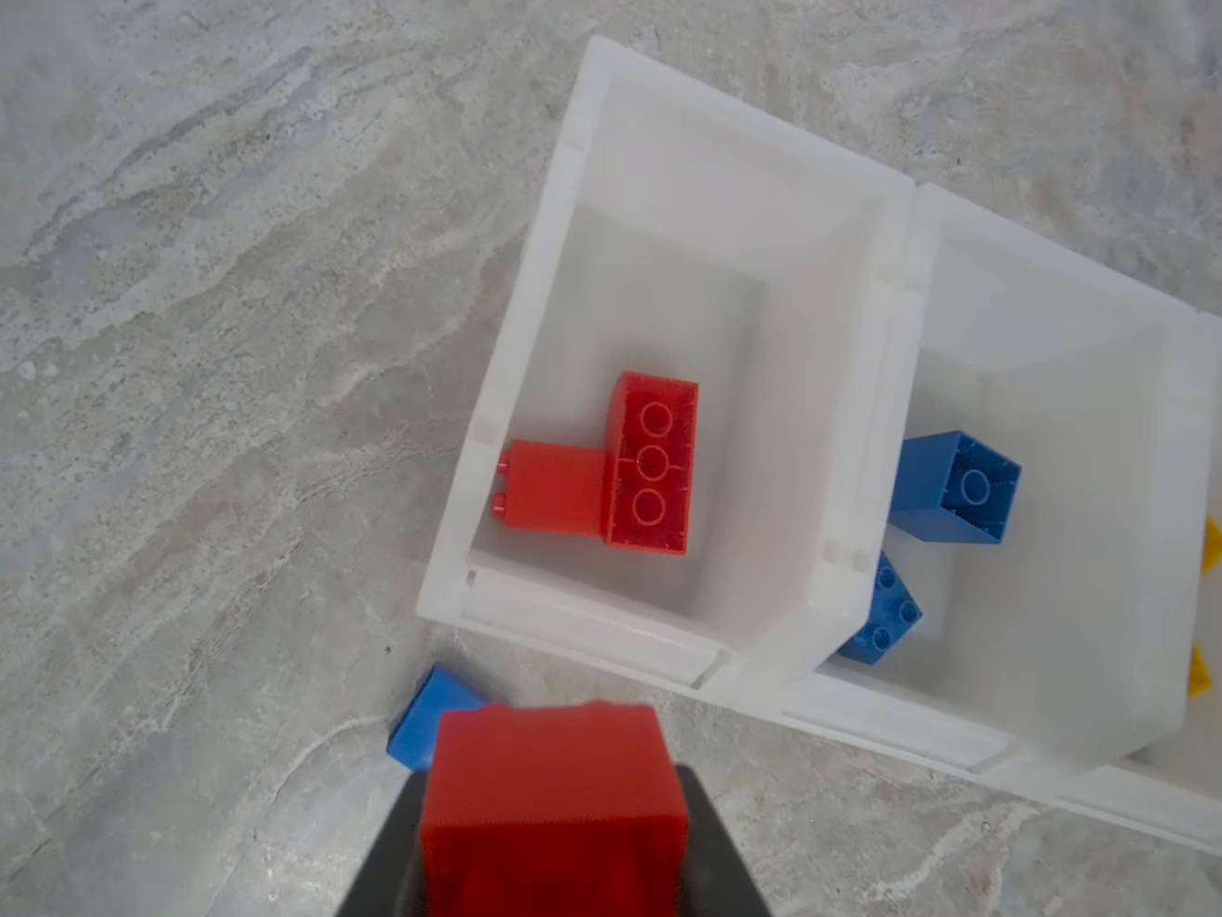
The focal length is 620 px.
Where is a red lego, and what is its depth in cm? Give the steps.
Pixel: (553, 815)
Edge pixels: (421, 844), (686, 844)
Span in the image = 686 − 421 = 265 px
True span ≈ 3.0 cm
Distance from the camera = focal length × true span ÷ span in the image = 620 × 3.0 ÷ 265 = 7.0 cm
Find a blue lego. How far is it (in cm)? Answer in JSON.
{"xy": [953, 477], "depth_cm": 24.9}
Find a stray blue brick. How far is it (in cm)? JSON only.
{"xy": [411, 735], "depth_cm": 21.8}
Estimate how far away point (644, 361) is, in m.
0.265
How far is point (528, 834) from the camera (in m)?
0.069
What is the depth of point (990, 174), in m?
0.317
